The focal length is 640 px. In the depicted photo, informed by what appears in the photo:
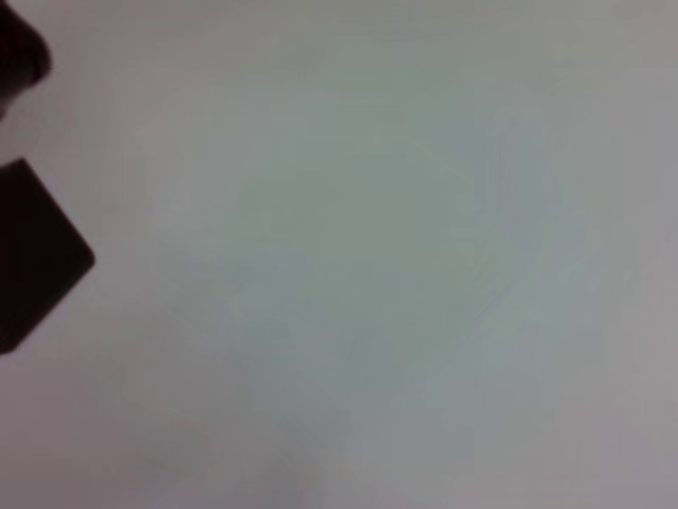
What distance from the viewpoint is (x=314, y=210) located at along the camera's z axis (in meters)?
0.19

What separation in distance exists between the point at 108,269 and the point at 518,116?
0.13 metres

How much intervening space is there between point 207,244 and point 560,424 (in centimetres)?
11.5

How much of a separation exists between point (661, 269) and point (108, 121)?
6.57 inches

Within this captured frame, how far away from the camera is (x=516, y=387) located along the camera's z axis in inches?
7.32

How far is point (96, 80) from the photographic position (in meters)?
0.20

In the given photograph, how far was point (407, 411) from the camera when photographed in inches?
7.41

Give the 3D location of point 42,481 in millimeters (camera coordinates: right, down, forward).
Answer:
(-87, 67, 196)

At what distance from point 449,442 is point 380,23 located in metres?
0.12

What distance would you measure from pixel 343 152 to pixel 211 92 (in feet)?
0.14

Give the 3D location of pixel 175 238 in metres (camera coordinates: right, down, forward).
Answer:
(-0.047, -0.006, 0.195)

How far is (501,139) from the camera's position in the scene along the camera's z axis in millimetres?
188

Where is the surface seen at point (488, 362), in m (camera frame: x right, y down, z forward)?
(0.045, 0.030, 0.187)

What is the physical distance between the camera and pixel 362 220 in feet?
0.62

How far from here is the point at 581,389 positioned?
0.605ft

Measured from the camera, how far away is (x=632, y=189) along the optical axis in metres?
0.18

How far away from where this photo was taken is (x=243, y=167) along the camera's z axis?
0.19 metres

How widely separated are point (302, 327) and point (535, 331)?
0.07 meters
